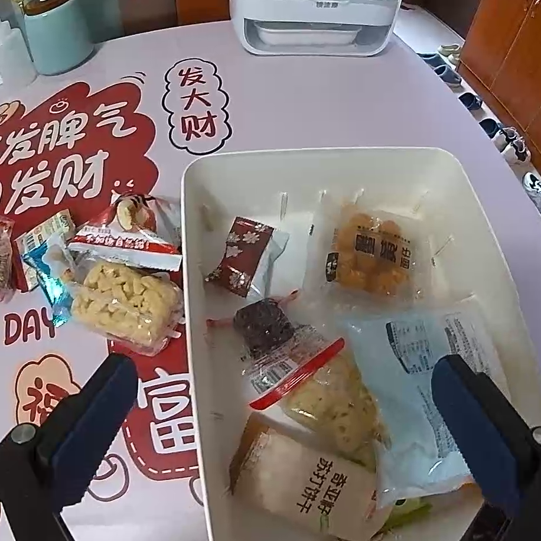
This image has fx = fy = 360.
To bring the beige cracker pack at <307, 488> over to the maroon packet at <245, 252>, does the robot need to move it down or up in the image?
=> Up.
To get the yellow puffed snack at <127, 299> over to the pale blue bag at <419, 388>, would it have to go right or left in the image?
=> Right.
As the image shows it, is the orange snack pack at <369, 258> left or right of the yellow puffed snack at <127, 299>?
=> Right.
